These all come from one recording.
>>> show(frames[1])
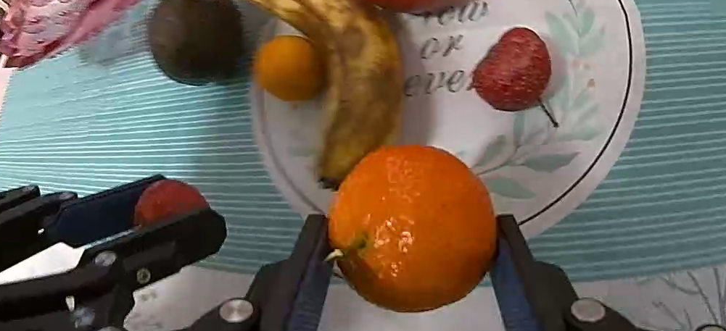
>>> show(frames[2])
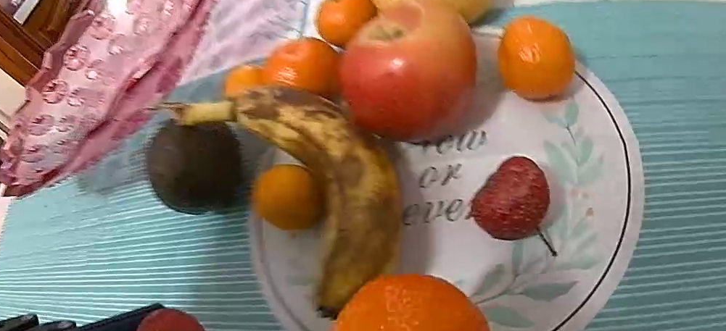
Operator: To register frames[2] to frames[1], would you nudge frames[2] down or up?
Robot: Up
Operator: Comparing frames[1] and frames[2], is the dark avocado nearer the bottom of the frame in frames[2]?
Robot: Yes
